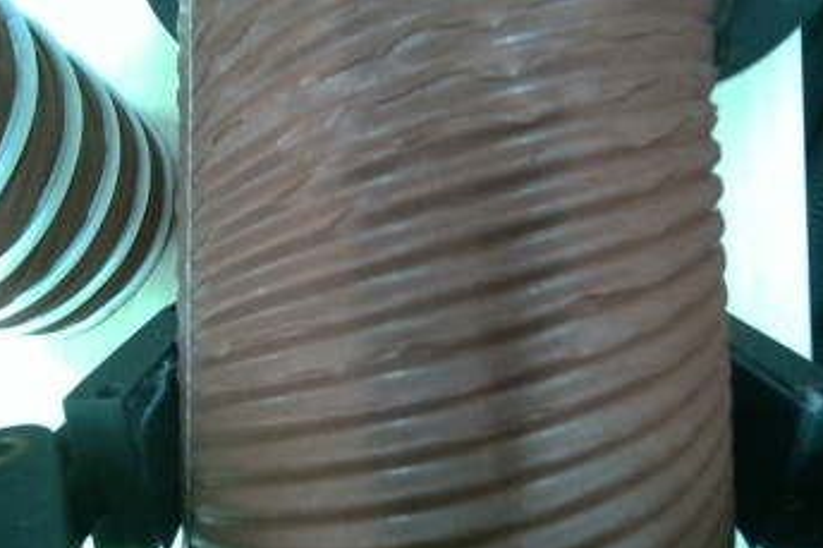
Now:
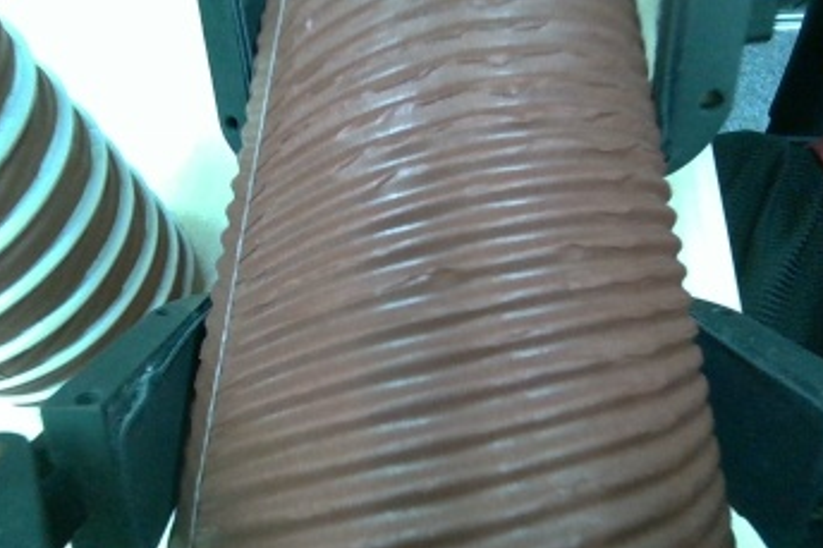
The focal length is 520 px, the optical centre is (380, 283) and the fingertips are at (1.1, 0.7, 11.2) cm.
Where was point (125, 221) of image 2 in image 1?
[76, 135]
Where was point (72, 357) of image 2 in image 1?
[46, 292]
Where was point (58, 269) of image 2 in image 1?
[2, 202]
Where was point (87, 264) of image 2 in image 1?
[37, 192]
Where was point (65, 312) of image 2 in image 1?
[24, 247]
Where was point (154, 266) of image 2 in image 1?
[122, 182]
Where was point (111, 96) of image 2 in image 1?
out of view
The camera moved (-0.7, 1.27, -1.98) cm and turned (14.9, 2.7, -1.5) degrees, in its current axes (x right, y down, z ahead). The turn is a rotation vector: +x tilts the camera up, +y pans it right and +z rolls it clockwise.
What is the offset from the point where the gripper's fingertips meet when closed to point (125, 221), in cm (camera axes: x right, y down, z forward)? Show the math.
Same point in image 1: (76, 135)
Lens distortion: small
With the camera's turn undone = (76, 135) rotated by (-14.9, -2.7, 1.5) degrees = (58, 264)
Shift in x = 58 - 125 = -67 px
Pixels from centre = 58 - 380 = -322 px
Depth = (focal length * move right - pixels from centre * move ahead) / shift = (520 * (-0.7) - (-322) * (-1.98)) / (-67) = (-364 - 637.56) / (-67) = -1001.56 / (-67) = 14.9 cm
Right of the camera = (x - centre x) * depth / focal length = (125 - 380) * 14.9 / 520 = -7.3 cm
Down from the camera = (y - centre y) * depth / focal length = (221 - 283) * 14.9 / 520 = -1.8 cm
From the fingertips = (right, down, depth) - fingertips = (-7.3, -1.8, 14.9) - (1.1, 0.7, 11.2) = (-8.4, -2.5, 3.7) cm
If I closed now, would that point be between the fingertips? no
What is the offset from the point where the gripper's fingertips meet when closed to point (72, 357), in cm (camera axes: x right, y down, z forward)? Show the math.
Same point in image 1: (46, 292)
Lens distortion: small
With the camera's turn undone = (46, 292) rotated by (-14.9, -2.7, 1.5) degrees = (-5, 424)
Shift in x = -5 - 72 = -77 px
Pixels from centre = -5 - 380 = -385 px
Depth = (focal length * move right - pixels from centre * move ahead) / shift = (520 * (-0.7) - (-385) * (-1.98)) / (-77) = (-364 - 762.3) / (-77) = -1126.3 / (-77) = 14.6 cm
Right of the camera = (x - centre x) * depth / focal length = (72 - 380) * 14.6 / 520 = -8.6 cm
Down from the camera = (y - centre y) * depth / focal length = (357 - 283) * 14.6 / 520 = 2.1 cm
From the fingertips = (right, down, depth) - fingertips = (-8.6, 2.1, 14.6) - (1.1, 0.7, 11.2) = (-9.7, 1.4, 3.4) cm
If I closed now, would that point be between the fingertips? no
